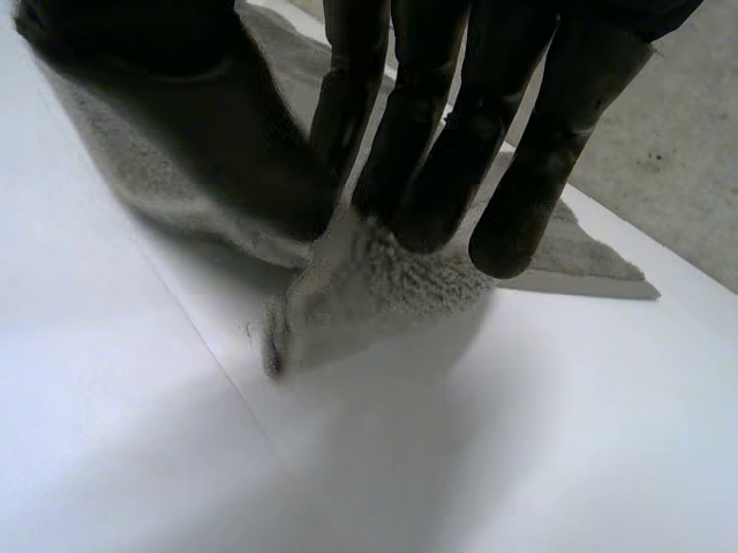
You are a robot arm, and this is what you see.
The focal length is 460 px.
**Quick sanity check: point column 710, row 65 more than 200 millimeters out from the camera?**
Yes

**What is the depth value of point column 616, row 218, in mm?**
That's 543 millimeters.

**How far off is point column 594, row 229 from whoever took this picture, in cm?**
The camera is 49.7 centimeters from point column 594, row 229.

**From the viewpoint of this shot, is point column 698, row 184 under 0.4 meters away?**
No

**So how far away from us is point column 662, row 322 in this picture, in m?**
0.405 meters, roughly.

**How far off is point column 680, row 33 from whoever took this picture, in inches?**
About 19.0 inches.

